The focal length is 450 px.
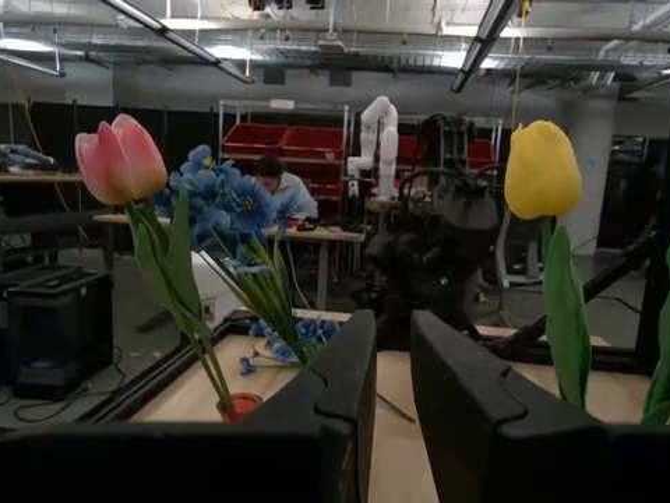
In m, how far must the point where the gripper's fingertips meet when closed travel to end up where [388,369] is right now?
0.63

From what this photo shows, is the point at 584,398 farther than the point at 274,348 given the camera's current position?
No

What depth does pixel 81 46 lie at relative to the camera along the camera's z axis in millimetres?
4628

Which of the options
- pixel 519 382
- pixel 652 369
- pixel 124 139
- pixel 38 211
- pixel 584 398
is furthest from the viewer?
pixel 38 211

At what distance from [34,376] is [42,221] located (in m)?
1.57

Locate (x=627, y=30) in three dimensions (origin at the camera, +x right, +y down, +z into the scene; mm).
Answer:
(2442, -1849, 3632)

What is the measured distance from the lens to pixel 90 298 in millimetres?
2265

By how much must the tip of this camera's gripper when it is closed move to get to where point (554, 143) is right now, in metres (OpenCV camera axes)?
(0.086, -0.070, 0.094)

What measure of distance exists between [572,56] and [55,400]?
4881 millimetres

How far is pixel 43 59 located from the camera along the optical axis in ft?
15.83

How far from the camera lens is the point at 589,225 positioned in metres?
4.90

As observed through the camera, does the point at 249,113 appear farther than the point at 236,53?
No

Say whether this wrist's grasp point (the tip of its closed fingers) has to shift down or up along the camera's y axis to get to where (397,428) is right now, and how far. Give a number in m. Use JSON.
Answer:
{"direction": "down", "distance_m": 0.195}

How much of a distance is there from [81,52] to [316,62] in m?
2.36

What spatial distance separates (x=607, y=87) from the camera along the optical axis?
4720mm

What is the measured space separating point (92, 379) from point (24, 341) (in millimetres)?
360

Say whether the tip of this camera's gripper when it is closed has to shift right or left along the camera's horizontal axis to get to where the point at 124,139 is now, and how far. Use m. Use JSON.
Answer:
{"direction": "left", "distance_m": 0.135}

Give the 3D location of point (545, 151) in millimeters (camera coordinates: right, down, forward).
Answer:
(96, -46, 202)

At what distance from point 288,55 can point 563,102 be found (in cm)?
298.7

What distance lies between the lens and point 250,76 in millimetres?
4840

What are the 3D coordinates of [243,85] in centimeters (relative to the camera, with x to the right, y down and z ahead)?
(-97.2, -176.9, 489.0)

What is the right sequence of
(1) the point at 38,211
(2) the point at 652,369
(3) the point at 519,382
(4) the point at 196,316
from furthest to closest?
(1) the point at 38,211, (2) the point at 652,369, (4) the point at 196,316, (3) the point at 519,382

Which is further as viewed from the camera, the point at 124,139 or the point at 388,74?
the point at 388,74

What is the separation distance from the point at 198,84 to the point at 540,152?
17.120ft

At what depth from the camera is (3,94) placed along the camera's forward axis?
15.248 ft

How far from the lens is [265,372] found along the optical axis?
67.1cm

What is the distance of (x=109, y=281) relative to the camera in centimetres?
243.6
